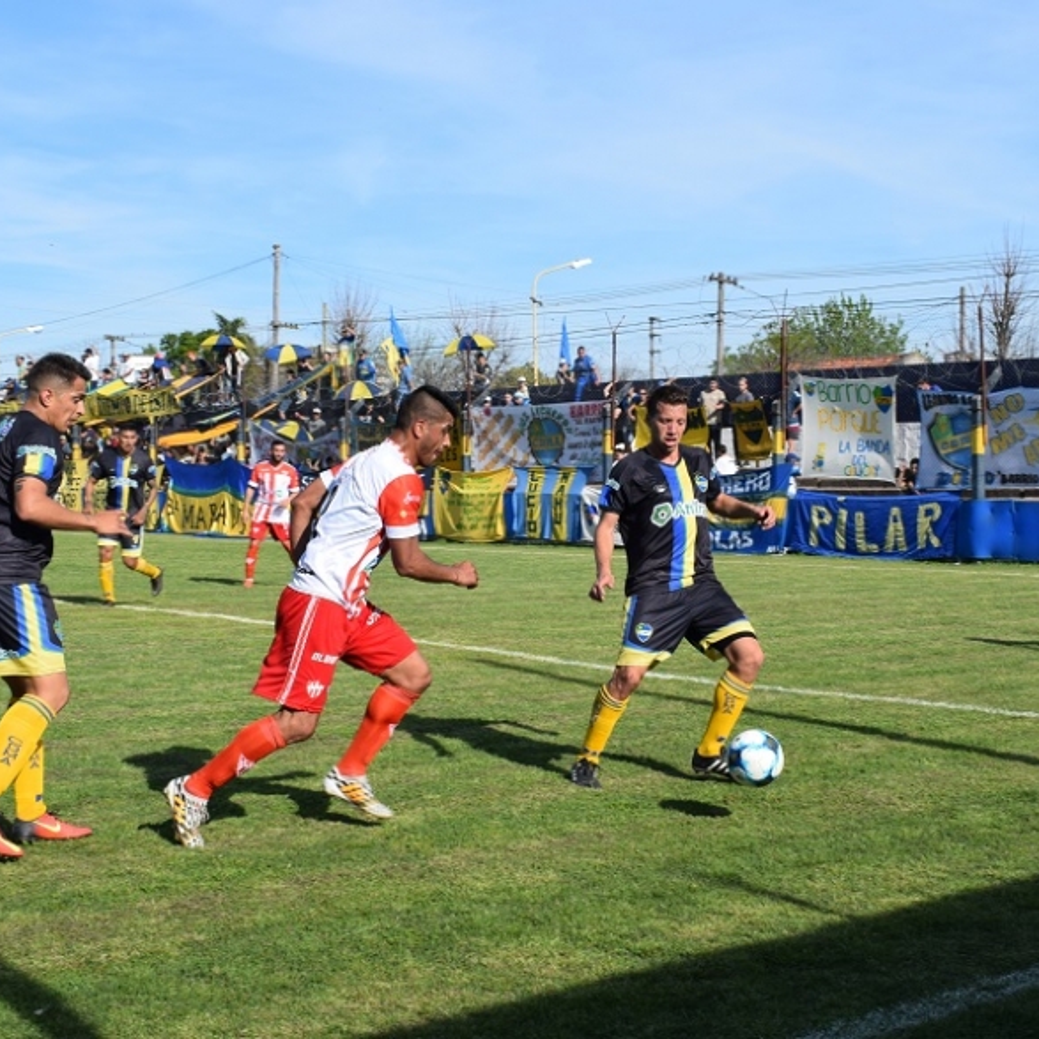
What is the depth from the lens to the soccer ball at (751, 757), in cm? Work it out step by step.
Edge pixels: (726, 757), (784, 757)
True span across the view ~ 29.2 cm
Apparent span = 784 - 726 = 58 px
Focal length ~ 1560 px
Distance = focal length * true span / apparent span = 1560 * 29.2 / 58 = 785.4 cm
